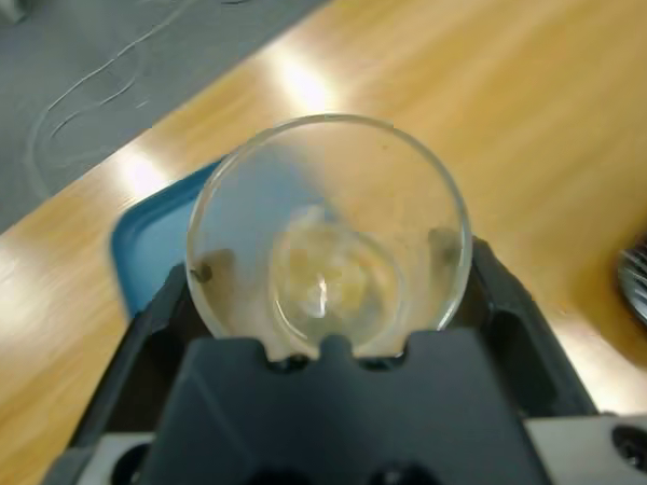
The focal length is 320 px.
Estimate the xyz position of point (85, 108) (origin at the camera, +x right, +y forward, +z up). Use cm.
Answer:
(-108.7, 153.2, 61.1)

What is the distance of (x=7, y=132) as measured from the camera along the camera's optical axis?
1.595 metres

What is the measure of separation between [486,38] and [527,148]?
11.1 centimetres

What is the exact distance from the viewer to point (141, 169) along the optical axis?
295 millimetres

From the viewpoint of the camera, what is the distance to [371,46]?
0.974 ft

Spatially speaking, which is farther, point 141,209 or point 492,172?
point 141,209

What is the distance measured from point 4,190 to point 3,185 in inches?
1.27

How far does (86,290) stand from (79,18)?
2334 mm

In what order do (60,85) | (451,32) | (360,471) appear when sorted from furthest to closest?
(60,85) → (451,32) → (360,471)

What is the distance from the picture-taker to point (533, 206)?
217mm

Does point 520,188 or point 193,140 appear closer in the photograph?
point 520,188

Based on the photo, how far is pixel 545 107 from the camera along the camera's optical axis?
0.243m

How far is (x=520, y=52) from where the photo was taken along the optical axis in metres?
0.266

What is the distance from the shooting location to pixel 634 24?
0.256m

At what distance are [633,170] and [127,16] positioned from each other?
7.353ft

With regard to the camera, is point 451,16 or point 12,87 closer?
point 451,16

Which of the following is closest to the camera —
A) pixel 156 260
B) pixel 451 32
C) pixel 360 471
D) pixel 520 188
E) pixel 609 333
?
pixel 360 471

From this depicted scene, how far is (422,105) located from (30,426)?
1.267 feet

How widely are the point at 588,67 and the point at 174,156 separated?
345 mm

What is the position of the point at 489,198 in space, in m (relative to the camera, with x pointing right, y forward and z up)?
(0.116, 0.225, 0.031)

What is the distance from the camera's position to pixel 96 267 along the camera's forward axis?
0.265 meters

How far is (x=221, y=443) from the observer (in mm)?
42

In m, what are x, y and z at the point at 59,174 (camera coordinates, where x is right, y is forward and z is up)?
(-1.123, 1.408, 0.290)
